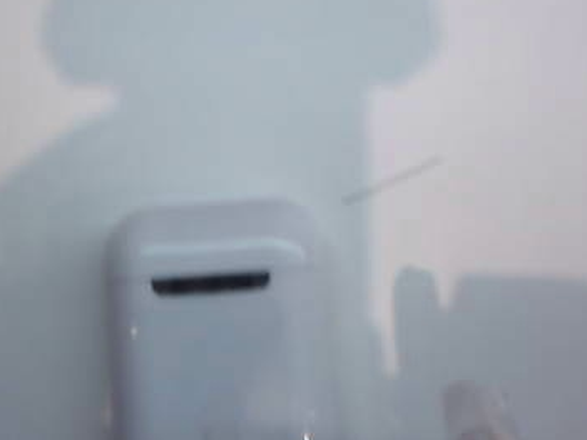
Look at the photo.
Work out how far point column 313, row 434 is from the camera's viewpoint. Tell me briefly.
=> Measured from the camera, point column 313, row 434 is 14.4 cm away.
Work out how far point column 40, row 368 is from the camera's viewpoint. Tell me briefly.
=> Measured from the camera, point column 40, row 368 is 16.1 cm away.
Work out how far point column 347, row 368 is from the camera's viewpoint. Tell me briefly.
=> Measured from the camera, point column 347, row 368 is 16.2 cm away.
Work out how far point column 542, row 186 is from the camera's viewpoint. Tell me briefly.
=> Measured from the camera, point column 542, row 186 is 16.5 cm away.
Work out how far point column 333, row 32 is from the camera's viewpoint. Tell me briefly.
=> Measured from the camera, point column 333, row 32 is 16.6 cm away.
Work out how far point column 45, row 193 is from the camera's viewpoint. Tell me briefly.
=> Measured from the camera, point column 45, row 193 is 16.3 cm away.
